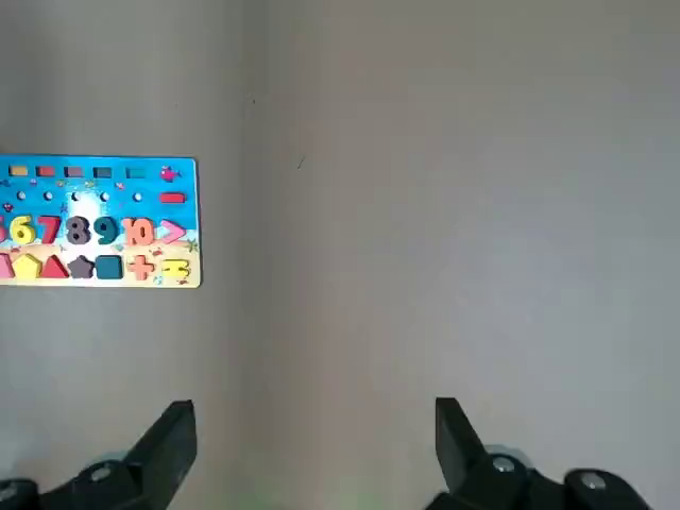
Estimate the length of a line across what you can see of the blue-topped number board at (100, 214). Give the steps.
Real span ≈ 17.8 cm
Endpoints: (99, 286), (101, 157)
Span in pixels = sqrt((101 - 99)^2 + (286 - 157)^2) = 129 px
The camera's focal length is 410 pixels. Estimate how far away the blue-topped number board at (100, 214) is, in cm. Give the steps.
Distance = focal length * real span / span in pixels = 410 * 17.8 / 129 = 56.6 cm
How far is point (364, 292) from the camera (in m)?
0.582
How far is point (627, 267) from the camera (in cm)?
57.3
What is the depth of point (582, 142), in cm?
54.4
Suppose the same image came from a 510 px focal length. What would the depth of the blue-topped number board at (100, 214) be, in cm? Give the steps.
Distance = focal length * real span / span in pixels = 510 * 17.8 / 129 = 70.4 cm
